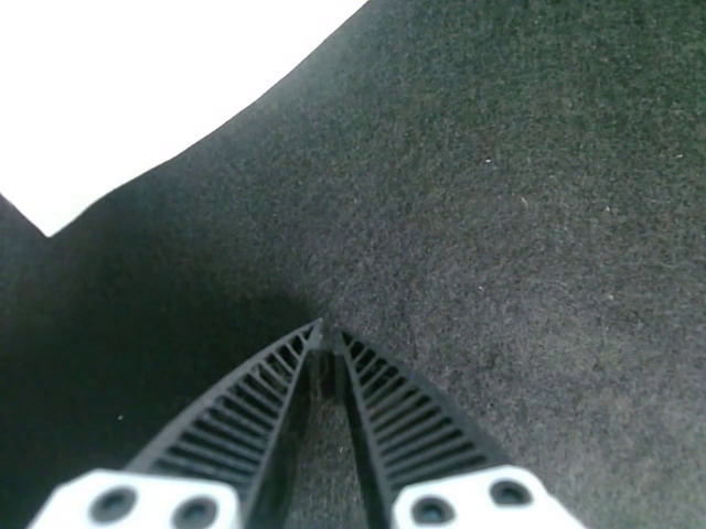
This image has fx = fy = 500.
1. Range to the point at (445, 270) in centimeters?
14.2 cm.
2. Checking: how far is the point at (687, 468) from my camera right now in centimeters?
13.5 cm.
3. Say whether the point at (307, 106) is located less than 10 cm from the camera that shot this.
No.
